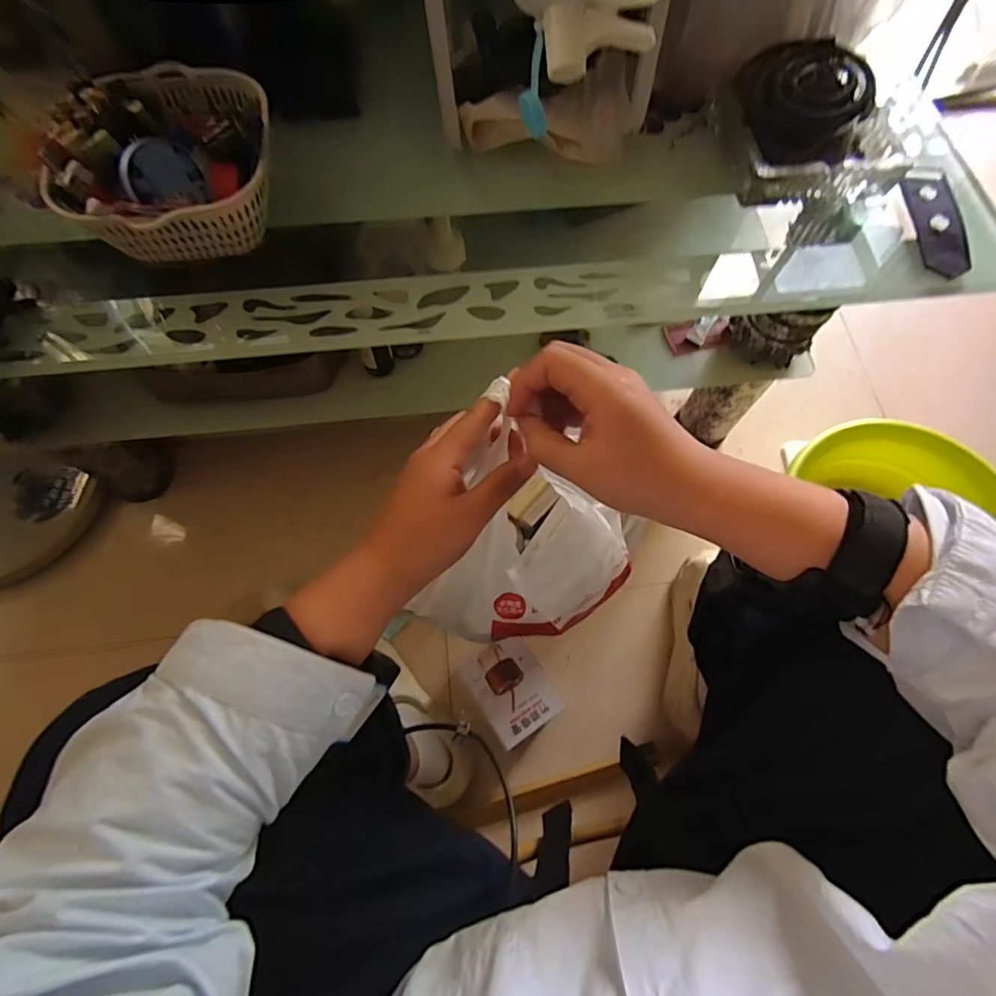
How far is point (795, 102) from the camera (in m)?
0.443
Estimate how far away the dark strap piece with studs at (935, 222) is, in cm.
48.8
